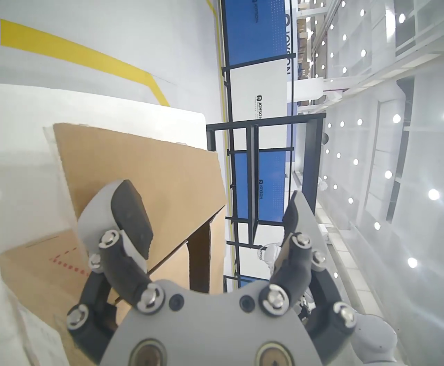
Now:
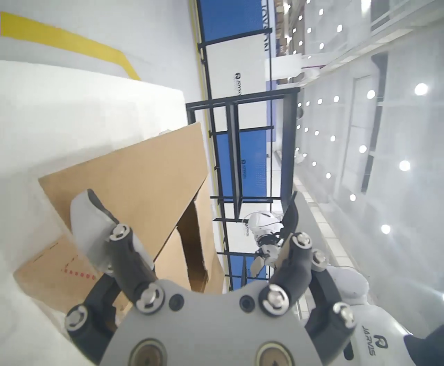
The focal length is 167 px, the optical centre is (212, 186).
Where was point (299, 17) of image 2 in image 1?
[322, 42]
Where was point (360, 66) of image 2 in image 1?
[385, 90]
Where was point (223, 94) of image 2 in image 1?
[244, 116]
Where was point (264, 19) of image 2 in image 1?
[287, 44]
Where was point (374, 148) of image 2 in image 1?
[400, 174]
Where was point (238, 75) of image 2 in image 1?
[259, 97]
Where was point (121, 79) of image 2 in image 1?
[146, 103]
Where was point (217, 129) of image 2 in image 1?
[235, 148]
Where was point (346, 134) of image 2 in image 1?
[370, 159]
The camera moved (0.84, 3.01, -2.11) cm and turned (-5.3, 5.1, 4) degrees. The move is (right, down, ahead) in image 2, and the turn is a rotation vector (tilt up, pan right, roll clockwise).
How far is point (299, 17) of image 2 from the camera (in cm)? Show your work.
Same point in image 1: (322, 42)
Lens distortion: too large to triangulate
Estimated depth ≈ 486.8 cm
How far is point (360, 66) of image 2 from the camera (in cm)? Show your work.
Same point in image 1: (385, 90)
Lens distortion: too large to triangulate
Estimated depth ≈ 403.1 cm
